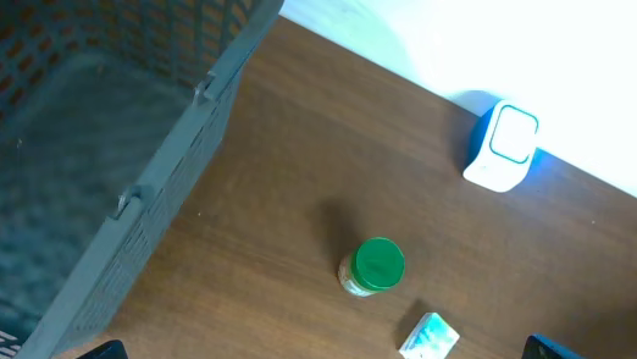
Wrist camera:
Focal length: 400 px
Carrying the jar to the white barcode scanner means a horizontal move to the right in the frame.
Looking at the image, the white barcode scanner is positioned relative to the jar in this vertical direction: up.
